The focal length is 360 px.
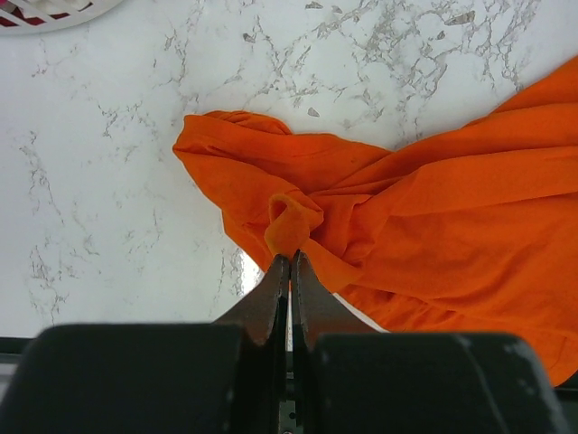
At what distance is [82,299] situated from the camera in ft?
1.092

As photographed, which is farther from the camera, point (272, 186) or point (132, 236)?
point (132, 236)

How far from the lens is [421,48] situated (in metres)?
0.303

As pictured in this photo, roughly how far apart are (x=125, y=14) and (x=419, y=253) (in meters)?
0.332

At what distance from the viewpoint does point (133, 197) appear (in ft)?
1.061

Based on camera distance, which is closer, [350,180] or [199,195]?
[350,180]

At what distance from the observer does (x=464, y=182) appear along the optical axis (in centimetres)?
28.7

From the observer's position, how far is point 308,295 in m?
0.098

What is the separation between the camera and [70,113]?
1.051 feet

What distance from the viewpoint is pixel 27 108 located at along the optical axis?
0.322 metres

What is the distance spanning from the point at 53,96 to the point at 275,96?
0.203m

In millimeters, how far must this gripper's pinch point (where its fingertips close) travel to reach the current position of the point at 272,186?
144

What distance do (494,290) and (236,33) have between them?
1.042 ft

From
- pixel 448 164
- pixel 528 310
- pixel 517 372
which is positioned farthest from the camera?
pixel 528 310

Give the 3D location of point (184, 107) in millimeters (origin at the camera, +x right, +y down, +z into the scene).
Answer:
(-98, -100, 315)

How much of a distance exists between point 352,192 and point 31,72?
31.0 centimetres

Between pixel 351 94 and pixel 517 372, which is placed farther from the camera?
pixel 351 94

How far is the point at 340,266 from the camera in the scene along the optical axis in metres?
0.263

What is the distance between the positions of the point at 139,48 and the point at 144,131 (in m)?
0.074

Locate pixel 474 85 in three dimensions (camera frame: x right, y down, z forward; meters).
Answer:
(0.156, -0.115, 0.303)

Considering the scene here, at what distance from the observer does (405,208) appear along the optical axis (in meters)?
0.290

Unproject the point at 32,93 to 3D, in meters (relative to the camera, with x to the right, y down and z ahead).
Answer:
(-0.240, -0.115, 0.321)

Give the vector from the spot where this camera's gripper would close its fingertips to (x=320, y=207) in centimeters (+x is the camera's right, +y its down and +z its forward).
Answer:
(2.3, -2.8, 13.7)

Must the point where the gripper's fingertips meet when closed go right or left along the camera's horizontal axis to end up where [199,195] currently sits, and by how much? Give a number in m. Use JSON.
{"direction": "left", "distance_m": 0.084}

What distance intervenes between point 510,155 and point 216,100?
253 millimetres

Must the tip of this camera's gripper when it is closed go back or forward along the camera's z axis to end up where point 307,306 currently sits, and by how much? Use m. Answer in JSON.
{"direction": "back", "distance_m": 0.060}

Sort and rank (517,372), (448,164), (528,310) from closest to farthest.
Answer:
(517,372) → (448,164) → (528,310)
